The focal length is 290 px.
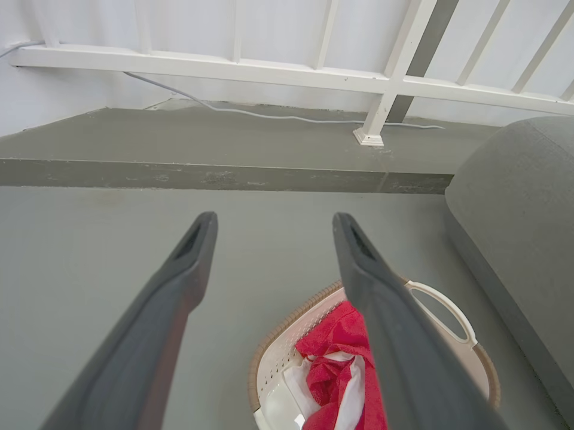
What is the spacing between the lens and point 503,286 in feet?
1.777

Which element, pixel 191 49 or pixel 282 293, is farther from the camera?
pixel 191 49

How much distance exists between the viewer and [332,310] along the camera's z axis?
1.486ft

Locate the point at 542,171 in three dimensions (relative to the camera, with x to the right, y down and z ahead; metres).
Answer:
(0.401, -0.068, 0.476)

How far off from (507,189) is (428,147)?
0.413 meters

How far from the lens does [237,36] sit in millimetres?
595

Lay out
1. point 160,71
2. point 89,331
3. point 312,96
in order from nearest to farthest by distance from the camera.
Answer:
point 89,331 → point 160,71 → point 312,96

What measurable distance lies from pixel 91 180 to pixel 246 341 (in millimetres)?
497

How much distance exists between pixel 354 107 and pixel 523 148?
1.949ft

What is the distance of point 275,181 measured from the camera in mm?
725

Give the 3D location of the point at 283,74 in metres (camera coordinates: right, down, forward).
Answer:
(-0.007, -0.323, 0.664)

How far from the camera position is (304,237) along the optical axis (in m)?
0.660

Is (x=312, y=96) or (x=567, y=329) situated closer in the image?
(x=567, y=329)

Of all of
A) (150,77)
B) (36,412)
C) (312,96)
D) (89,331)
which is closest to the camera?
(36,412)

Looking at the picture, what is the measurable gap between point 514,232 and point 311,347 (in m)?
0.388

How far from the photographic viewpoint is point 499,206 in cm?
53.6

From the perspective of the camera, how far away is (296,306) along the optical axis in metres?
0.547

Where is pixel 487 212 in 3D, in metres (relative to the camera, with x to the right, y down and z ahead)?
(0.367, -0.005, 0.558)

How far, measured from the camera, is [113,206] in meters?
0.620

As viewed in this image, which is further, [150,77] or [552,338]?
[150,77]

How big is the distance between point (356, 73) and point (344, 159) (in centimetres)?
21.1

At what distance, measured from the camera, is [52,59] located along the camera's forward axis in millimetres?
550

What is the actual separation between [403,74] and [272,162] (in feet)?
1.264
